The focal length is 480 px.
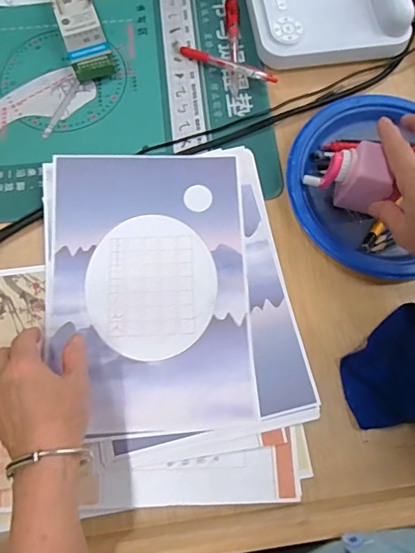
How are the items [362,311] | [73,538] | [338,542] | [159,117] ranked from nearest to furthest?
[73,538] < [338,542] < [362,311] < [159,117]

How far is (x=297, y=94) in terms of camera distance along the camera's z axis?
22.33 inches

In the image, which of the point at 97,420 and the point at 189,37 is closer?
the point at 97,420

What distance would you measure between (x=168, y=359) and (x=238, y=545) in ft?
0.55

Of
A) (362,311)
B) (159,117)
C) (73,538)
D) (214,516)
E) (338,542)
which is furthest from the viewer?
(159,117)

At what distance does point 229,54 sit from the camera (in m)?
0.57

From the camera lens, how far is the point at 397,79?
57.0 centimetres

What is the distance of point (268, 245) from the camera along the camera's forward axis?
51.0cm

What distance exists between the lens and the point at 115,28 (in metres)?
0.58

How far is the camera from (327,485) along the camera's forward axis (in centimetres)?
45.0

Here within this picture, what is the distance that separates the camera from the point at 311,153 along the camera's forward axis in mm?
533

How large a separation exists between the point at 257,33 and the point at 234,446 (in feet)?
1.51

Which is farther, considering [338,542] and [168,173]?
[168,173]

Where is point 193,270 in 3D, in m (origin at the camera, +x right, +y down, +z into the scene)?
(-0.015, -0.007, 0.501)

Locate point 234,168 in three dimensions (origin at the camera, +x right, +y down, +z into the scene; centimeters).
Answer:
(3.0, -12.2, 52.8)

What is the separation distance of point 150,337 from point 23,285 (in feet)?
0.47

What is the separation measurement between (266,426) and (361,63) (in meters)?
0.44

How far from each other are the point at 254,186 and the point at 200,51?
190 millimetres

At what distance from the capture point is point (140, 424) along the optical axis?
1.509ft

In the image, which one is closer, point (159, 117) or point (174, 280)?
point (174, 280)

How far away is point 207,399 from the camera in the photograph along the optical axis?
1.532ft

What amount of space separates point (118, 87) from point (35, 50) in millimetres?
118

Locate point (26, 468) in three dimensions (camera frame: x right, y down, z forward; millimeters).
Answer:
(-130, 136, 349)
